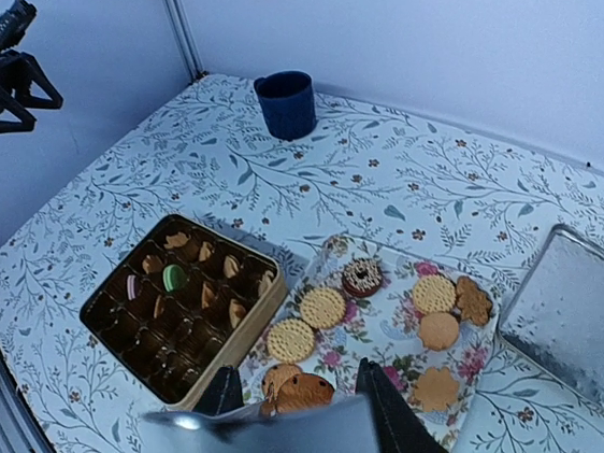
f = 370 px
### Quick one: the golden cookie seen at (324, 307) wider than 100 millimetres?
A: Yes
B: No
B: No

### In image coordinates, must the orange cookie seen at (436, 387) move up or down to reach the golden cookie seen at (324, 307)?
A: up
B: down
A: up

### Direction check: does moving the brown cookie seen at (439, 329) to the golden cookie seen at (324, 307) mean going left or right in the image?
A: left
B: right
A: left

